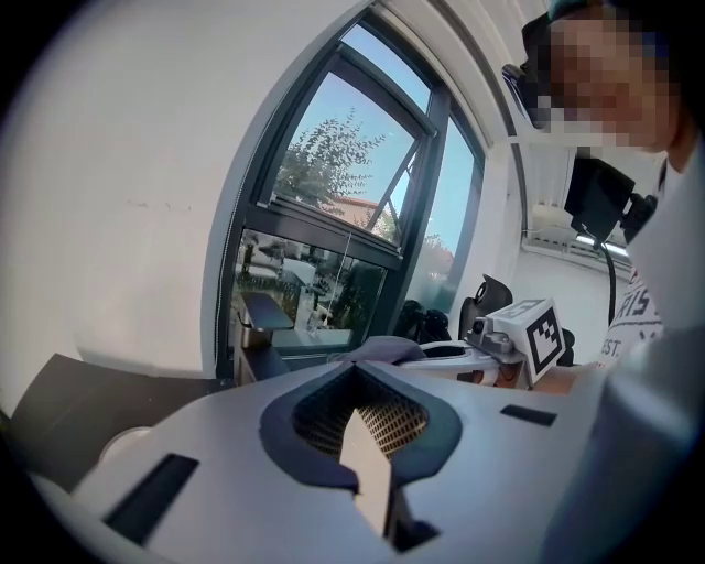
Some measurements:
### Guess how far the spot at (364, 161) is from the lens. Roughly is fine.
68 cm

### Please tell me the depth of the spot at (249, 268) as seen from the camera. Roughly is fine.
62 cm

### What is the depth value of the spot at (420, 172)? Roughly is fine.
80 cm

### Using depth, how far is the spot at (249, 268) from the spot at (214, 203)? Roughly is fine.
49 cm

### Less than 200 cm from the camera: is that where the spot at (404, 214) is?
yep

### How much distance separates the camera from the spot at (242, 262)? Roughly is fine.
60 cm

